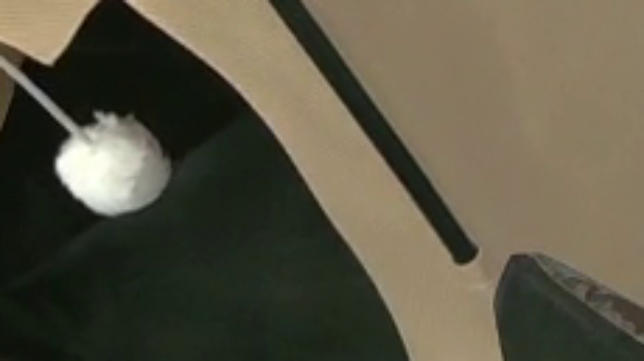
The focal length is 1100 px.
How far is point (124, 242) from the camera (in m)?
0.557
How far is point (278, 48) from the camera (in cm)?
27.2
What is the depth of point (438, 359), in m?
0.344
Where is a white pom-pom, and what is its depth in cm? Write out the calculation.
Pixel: (113, 163)
Endpoints: (79, 131), (150, 202)
Size in pixels = √((150 − 79)² + (202 − 131)²) = 100 px
Physical size ≈ 3.8 cm
Distance = focal length × physical size / size in pixels = 1100 × 3.8 / 100 = 41.8 cm
